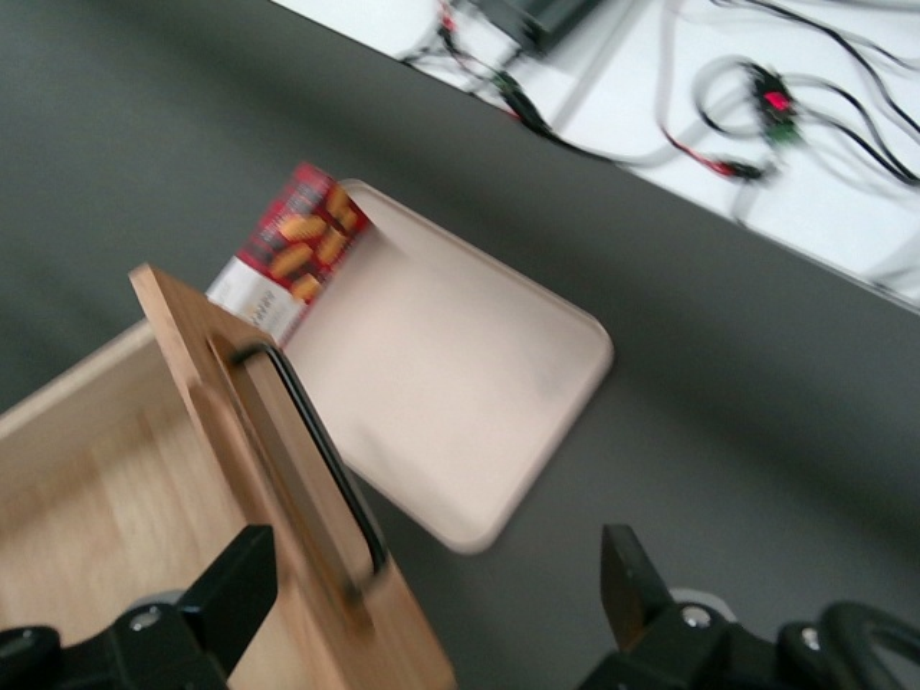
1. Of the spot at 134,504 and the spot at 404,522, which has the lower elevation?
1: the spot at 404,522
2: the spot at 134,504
1
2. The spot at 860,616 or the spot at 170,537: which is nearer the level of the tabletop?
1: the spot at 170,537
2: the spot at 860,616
1
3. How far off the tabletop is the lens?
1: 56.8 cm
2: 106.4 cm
1
